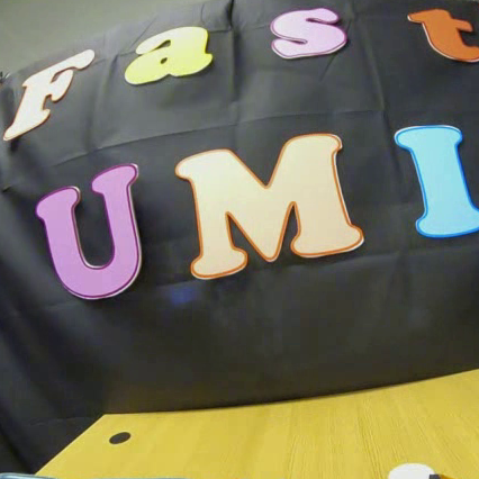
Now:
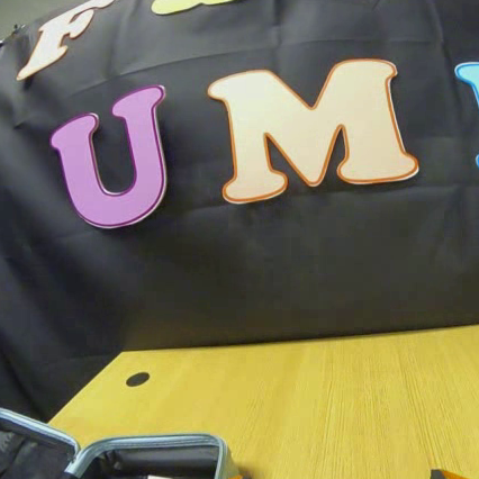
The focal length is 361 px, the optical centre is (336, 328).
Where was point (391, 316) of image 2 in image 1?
[349, 375]
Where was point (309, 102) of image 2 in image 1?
[264, 181]
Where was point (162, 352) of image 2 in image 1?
[141, 415]
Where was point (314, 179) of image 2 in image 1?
[271, 255]
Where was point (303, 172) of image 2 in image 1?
[260, 249]
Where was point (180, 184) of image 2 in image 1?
[153, 260]
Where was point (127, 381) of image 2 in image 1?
[110, 440]
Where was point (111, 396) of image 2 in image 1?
[95, 452]
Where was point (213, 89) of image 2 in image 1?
[180, 168]
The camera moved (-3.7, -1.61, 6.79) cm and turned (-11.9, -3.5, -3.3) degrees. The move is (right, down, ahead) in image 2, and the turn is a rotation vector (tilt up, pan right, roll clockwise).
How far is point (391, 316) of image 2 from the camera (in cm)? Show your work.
In image 1: (349, 375)
Lens distortion: too large to triangulate
Depth by eye: about 73.0 cm
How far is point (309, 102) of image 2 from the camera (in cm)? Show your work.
In image 1: (264, 181)
Lens distortion: too large to triangulate
Depth by eye: about 53.6 cm
